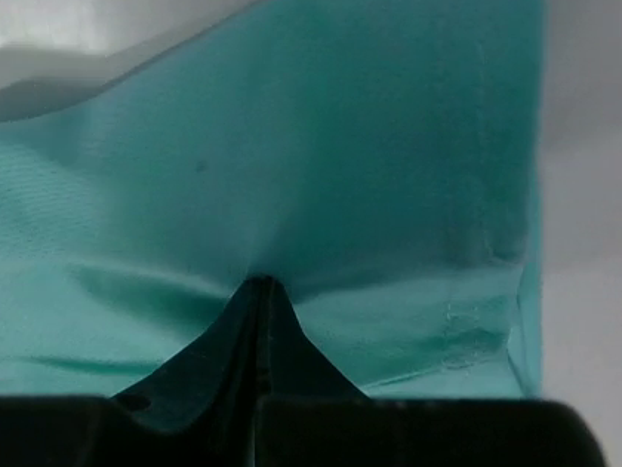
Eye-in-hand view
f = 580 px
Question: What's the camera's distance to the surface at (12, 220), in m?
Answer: 0.119 metres.

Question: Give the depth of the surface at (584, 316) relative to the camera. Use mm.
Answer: 178 millimetres.

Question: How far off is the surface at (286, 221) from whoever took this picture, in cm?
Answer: 12.9 centimetres.

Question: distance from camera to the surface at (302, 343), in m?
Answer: 0.101 metres.

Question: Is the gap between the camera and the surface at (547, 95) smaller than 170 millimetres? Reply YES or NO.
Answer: YES.

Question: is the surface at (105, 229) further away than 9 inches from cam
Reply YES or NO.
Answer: NO.

